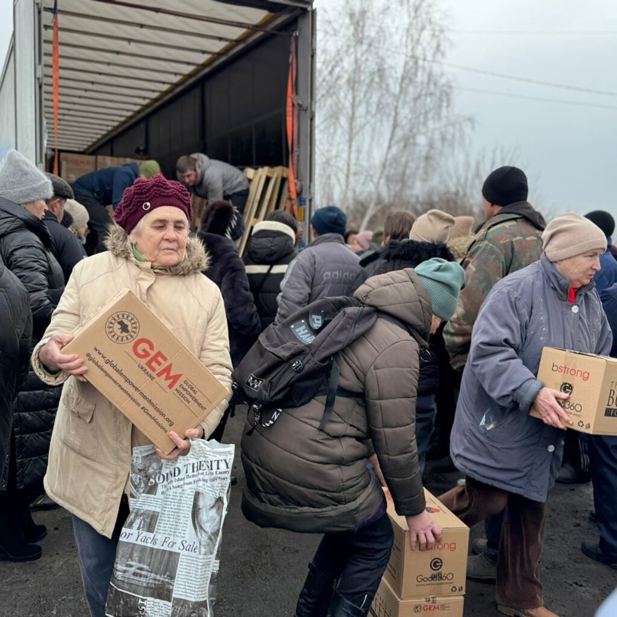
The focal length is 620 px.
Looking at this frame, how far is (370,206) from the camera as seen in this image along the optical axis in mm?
25969

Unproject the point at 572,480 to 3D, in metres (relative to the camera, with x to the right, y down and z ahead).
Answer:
(2.06, 1.34, 4.87)

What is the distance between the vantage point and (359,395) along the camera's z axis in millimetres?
2252

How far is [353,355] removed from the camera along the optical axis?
2.22 meters

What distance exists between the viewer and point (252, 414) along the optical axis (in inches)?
92.2

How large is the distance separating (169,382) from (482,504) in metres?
1.74

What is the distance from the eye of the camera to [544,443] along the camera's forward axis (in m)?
2.88

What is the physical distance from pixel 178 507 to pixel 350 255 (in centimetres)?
269

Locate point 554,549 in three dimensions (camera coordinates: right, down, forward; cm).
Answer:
(151, 148, 383)

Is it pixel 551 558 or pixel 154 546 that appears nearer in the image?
pixel 154 546

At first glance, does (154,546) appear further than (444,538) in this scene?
No

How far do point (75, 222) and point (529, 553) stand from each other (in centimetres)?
462

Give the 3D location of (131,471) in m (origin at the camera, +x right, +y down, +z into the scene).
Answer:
(-0.60, 0.56, 2.12)

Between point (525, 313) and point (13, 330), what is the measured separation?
218cm

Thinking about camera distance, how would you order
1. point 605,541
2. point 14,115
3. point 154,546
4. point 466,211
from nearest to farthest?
point 154,546 < point 605,541 < point 14,115 < point 466,211

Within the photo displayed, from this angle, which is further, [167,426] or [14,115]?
[14,115]

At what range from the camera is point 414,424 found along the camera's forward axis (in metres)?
2.28

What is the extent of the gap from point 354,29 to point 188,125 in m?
16.3

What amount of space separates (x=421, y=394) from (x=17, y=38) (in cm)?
563

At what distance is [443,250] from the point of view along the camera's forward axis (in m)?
3.06

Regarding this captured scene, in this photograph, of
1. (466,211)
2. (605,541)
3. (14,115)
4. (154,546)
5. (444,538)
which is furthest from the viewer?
(466,211)

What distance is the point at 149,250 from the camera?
2.26 m

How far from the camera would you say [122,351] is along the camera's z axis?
6.61 ft
